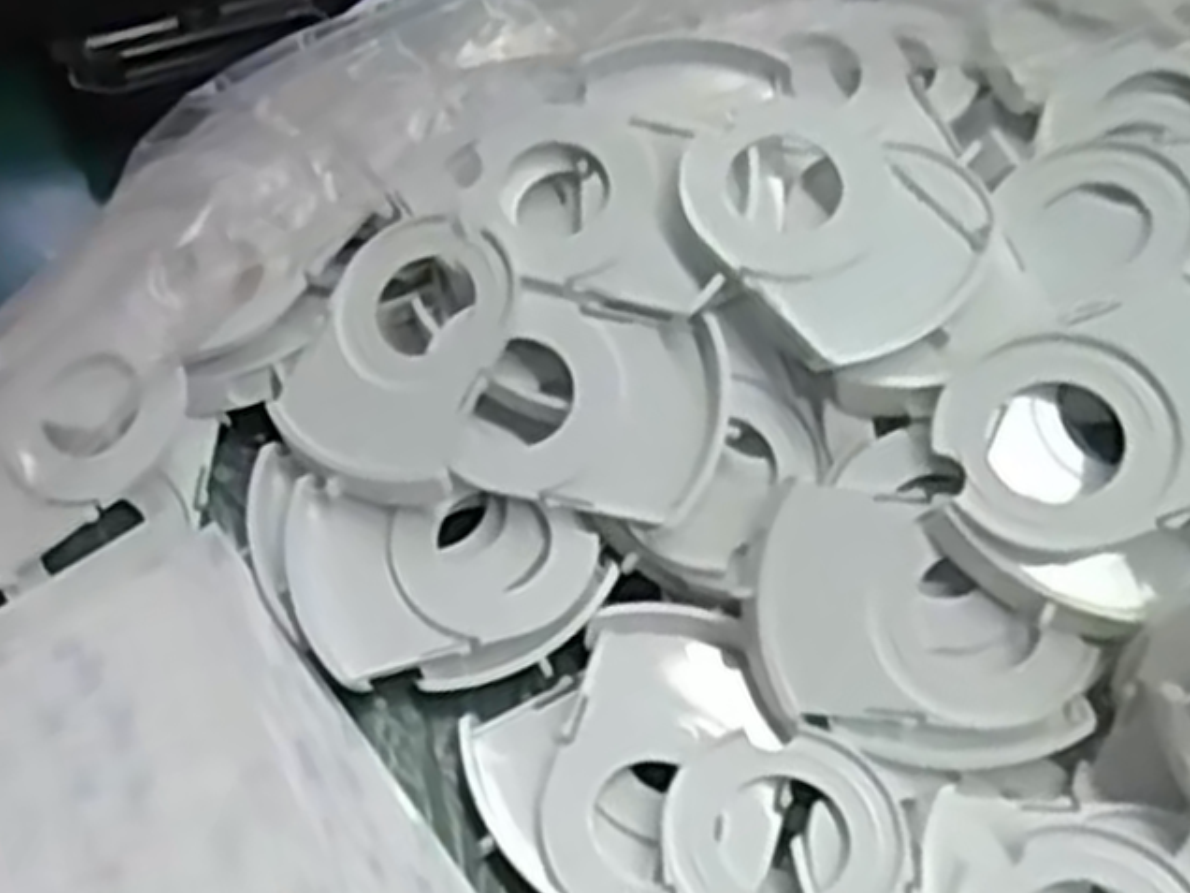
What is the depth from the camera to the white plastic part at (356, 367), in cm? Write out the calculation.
Opposite edges: (478, 234), (341, 484)
Physical span across the view ≈ 7.8 cm
Apparent span = √((478 − 341)² + (484 − 234)²) = 285 px
Focal length ≈ 1470 px
Distance = focal length × physical span / apparent span = 1470 × 7.8 / 285 = 40.2 cm
